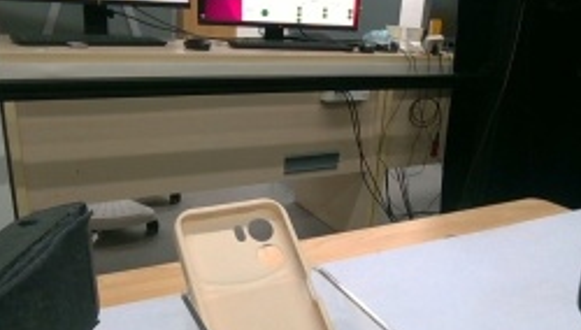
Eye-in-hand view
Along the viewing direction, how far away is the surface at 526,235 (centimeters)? 60.2 centimeters from the camera.
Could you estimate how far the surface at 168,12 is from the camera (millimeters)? About 1951 millimeters.
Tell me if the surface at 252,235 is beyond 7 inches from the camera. yes
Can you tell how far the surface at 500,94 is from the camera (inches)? 60.9 inches.
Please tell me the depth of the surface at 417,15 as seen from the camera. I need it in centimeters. Roughly 503.9 centimeters from the viewpoint.
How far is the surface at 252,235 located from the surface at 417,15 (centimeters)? roughly 509.4 centimeters
